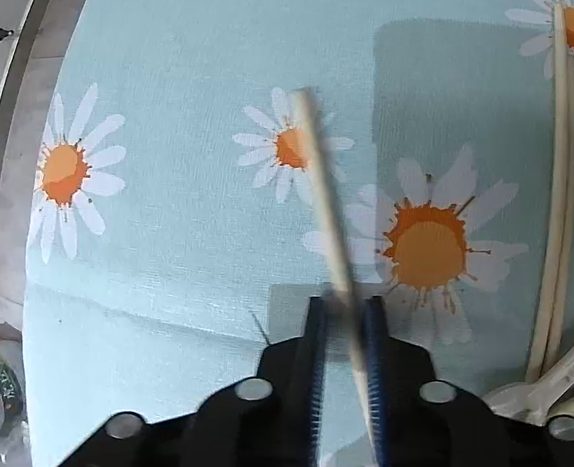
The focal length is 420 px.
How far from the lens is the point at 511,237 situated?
0.401 feet

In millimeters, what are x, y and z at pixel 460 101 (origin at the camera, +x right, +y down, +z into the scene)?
(57, -43, 125)

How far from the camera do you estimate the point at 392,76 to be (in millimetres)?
129

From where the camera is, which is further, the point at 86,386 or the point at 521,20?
the point at 86,386

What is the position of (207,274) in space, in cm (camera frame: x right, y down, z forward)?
(-2.6, 1.4, 13.7)

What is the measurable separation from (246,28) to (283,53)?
1.8 centimetres

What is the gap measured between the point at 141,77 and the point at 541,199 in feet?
0.485

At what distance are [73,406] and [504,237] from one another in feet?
0.573

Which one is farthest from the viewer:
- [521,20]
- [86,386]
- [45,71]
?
[45,71]

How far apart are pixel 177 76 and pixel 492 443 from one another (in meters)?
0.143

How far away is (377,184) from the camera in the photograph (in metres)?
0.129

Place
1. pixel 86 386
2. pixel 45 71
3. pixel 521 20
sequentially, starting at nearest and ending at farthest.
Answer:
pixel 521 20 → pixel 86 386 → pixel 45 71

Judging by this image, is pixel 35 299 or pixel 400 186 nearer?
pixel 400 186

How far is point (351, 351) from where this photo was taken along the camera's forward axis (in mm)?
130

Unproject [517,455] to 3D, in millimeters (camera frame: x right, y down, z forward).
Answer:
(42, 43, 63)

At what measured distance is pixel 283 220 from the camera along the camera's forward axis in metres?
0.133

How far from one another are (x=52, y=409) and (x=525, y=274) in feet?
0.624

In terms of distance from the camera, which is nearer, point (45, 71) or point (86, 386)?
point (86, 386)

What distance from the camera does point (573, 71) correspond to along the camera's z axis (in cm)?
11.8

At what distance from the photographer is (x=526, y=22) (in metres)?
0.121

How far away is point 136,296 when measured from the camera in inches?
5.54

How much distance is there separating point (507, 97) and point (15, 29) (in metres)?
1.552

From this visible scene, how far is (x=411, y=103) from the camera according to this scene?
0.419ft
